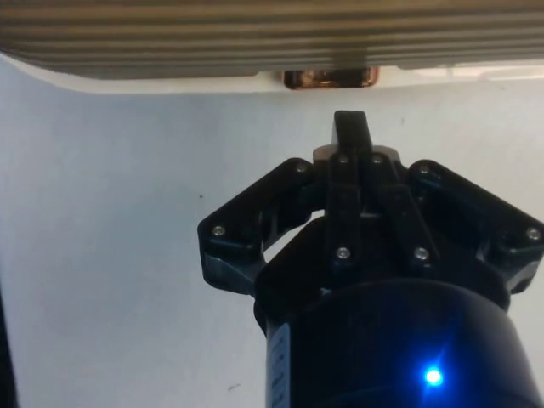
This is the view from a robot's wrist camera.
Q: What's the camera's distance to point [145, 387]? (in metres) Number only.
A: 0.54
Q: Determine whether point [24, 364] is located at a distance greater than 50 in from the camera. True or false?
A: false
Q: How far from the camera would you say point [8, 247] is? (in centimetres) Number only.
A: 47
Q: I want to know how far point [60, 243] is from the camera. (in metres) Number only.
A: 0.47
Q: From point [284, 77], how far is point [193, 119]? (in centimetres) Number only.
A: 8
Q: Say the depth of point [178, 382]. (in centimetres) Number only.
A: 53
